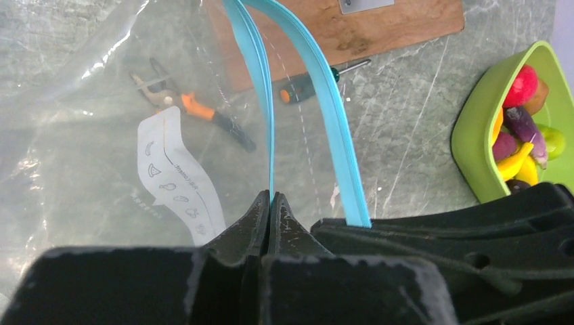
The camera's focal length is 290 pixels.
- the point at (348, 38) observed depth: 38.2 cm
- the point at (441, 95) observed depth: 49.8 cm
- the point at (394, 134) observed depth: 44.9 cm
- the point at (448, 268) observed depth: 13.4 cm
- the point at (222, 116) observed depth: 32.1 cm
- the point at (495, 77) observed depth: 48.7 cm
